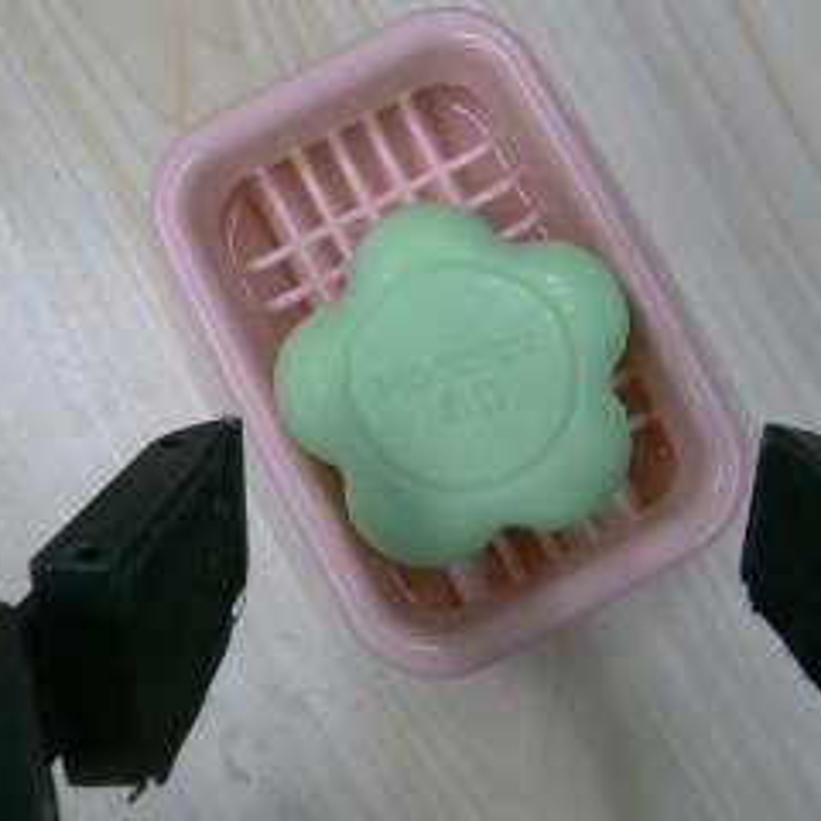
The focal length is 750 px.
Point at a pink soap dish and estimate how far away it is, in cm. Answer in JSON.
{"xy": [422, 118], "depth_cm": 16.5}
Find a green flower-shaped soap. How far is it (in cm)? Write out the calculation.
Pixel: (442, 378)
Endpoints: (451, 206), (451, 559)
Size in pixels = 559 − 206 = 353 px
Real size ≈ 6.2 cm
Depth = focal length × real size ÷ size in pixels = 750 × 6.2 ÷ 353 = 13.2 cm
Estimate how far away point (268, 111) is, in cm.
14.9
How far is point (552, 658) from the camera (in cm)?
17.0
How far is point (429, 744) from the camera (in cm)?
16.9
